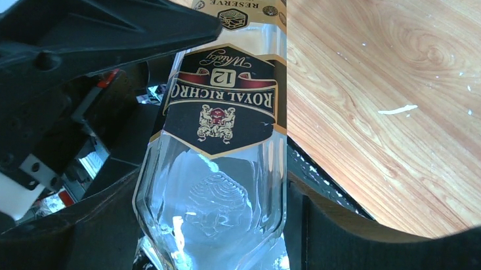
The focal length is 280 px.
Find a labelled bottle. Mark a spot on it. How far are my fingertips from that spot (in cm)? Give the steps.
Where the fingertips would meet: pixel (212, 176), depth ≈ 14.9 cm
Labelled bottle: pixel (209, 201), depth ≈ 10.4 cm
Forward = object depth - fingertip depth = 10.4 - 14.9 = -4.5 cm
Right of the fingertips ≈ 0.1 cm
Down from the fingertips ≈ 0.3 cm
Total distance = √(forward² + right² + down²) = √((-4.5)² + 0.1² + 0.3²) = 4.5 cm
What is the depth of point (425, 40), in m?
0.247
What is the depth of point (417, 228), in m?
0.301
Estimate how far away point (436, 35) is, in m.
0.241
